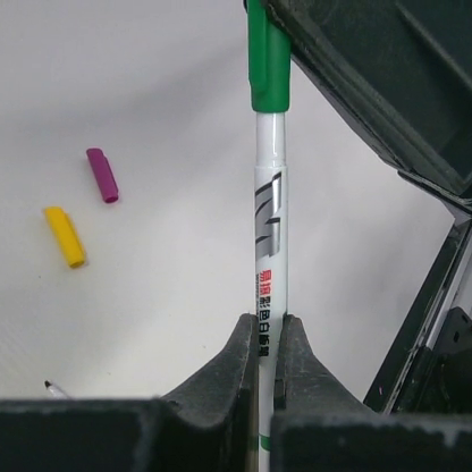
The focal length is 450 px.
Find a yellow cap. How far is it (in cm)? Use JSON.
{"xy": [61, 226], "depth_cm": 29.2}
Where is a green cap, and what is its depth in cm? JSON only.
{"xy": [268, 40], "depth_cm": 11.6}
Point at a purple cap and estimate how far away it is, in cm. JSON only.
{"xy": [99, 163], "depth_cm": 32.6}
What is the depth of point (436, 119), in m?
0.130
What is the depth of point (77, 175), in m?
0.321
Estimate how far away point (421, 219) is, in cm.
57.4
